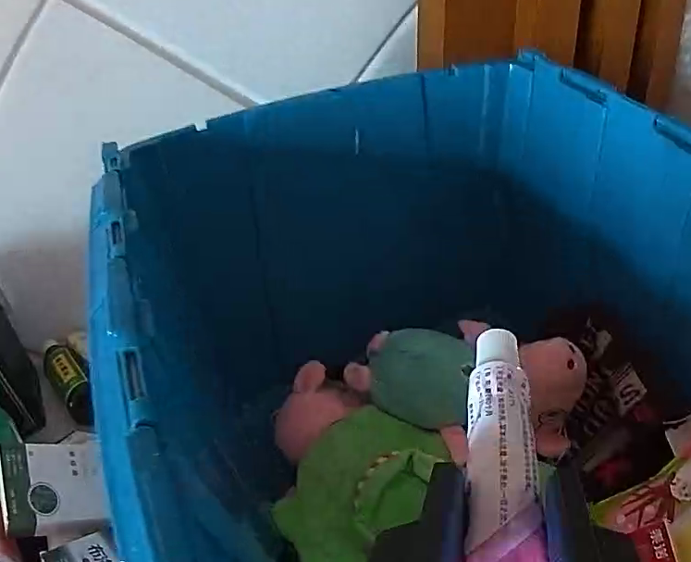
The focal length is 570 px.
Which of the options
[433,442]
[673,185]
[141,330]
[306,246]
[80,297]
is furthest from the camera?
[80,297]

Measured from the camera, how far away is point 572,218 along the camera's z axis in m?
0.498

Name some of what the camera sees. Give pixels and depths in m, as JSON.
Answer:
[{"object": "blue plastic crate", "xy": [354, 194], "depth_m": 0.556}]

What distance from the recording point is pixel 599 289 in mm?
474

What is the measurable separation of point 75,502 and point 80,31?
50.1cm

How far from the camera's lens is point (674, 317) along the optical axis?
0.382 m

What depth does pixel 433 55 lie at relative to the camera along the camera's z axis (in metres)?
0.720

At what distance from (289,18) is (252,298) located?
38.6 centimetres

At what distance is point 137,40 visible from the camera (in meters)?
0.619

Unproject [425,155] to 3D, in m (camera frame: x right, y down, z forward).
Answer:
(0.077, -0.127, 0.562)

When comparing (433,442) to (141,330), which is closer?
(141,330)

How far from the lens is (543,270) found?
561mm

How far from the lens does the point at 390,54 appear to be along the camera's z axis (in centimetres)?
79.8

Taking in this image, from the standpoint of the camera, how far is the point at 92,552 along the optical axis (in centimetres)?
43.8

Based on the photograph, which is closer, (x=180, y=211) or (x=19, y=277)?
(x=180, y=211)

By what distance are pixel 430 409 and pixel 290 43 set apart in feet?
1.700

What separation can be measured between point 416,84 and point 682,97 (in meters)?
0.678

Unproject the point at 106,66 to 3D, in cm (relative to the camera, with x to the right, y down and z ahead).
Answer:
(-30.3, -25.7, 61.5)
